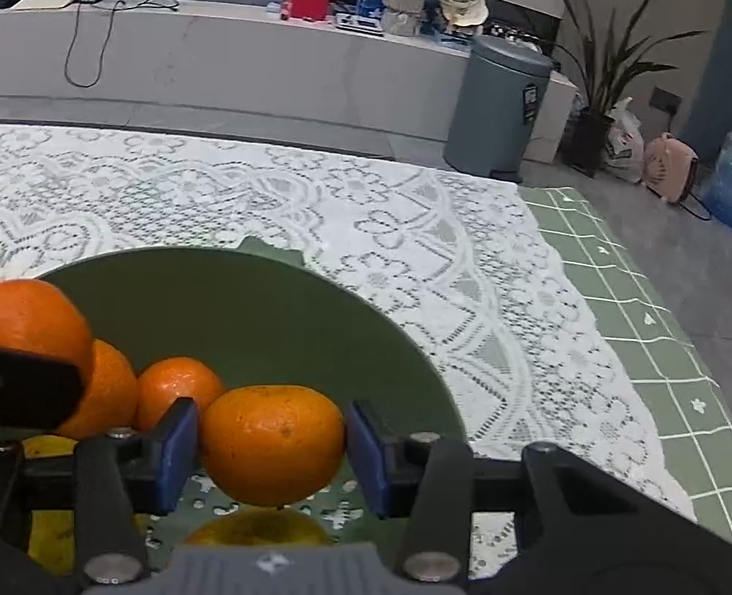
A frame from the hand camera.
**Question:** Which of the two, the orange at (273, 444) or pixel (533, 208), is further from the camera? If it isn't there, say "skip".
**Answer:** pixel (533, 208)

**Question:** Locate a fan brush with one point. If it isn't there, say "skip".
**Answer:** skip

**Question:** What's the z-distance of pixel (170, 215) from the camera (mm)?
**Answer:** 393 mm

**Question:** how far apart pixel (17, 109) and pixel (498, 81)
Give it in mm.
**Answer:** 1458 mm

